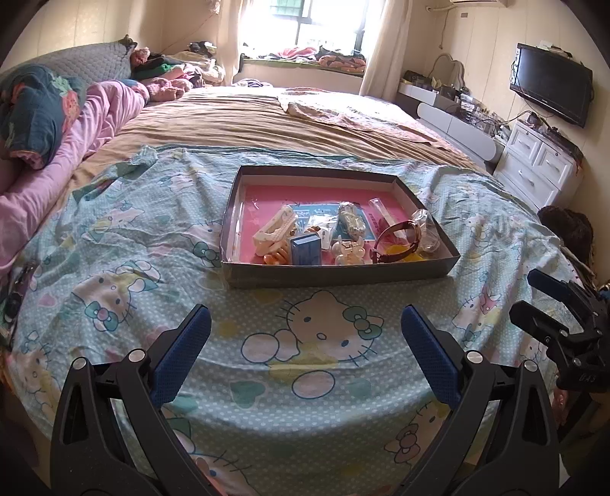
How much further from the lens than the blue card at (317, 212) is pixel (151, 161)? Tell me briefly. Pixel (151, 161) is 7.5 centimetres farther back.
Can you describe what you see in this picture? I see a bedroom with an open box of small items on a large bed, clothes piled around, a bright window at the back, and gripper jaws in the foreground.
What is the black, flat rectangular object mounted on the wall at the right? It is a television.
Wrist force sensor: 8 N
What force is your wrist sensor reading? My wrist force sensor reads 8 N.
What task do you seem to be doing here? I seem to be getting ready to handle the small items in the open box, though I haven't picked anything up yet.
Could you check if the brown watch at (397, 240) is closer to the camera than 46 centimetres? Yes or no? yes
